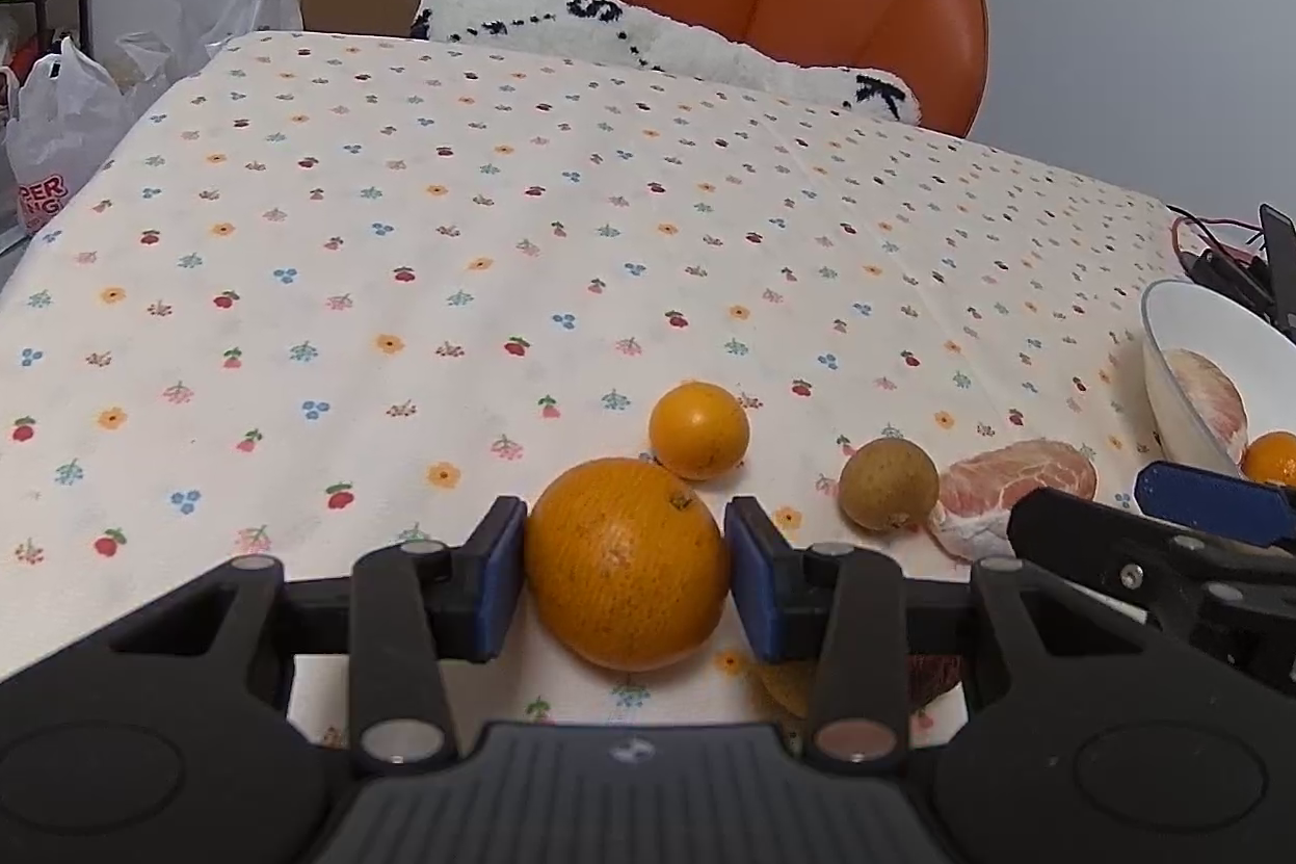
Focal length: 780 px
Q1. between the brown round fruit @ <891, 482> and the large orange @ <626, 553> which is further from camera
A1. brown round fruit

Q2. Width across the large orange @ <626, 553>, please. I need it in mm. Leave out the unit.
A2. 36

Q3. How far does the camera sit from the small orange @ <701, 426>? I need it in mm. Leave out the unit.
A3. 189

